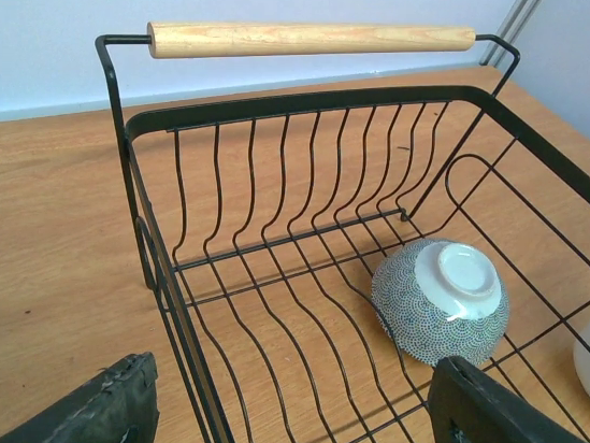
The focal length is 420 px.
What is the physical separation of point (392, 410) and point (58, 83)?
0.468 m

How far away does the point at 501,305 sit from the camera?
1.071 feet

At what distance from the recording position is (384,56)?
0.699 meters

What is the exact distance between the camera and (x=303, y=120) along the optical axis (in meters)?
0.547

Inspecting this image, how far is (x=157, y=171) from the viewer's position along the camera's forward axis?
42.6cm

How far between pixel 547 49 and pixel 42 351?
0.885 meters

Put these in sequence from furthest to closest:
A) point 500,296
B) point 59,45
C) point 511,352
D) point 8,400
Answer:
point 59,45
point 511,352
point 500,296
point 8,400

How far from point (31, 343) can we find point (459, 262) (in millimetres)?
320

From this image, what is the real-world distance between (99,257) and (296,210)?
0.628 feet

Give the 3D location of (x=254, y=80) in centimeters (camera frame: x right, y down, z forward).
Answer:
(-5.8, -19.9, 59.7)

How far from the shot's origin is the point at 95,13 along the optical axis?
427 mm

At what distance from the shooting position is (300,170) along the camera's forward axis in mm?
480

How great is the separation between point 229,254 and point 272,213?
0.071 m

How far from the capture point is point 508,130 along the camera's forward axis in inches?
13.76

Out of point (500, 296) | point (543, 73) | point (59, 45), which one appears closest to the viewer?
point (500, 296)

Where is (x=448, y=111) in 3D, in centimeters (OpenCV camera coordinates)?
(23.8, -17.1, 65.6)

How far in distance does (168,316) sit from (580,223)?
0.521m

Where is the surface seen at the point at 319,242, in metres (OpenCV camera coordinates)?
(0.024, 0.021, 0.416)

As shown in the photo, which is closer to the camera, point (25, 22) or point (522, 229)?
point (25, 22)

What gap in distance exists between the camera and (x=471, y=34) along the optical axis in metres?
0.324

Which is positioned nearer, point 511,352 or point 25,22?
point 511,352

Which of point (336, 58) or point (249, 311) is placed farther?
point (336, 58)

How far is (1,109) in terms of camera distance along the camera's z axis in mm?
446
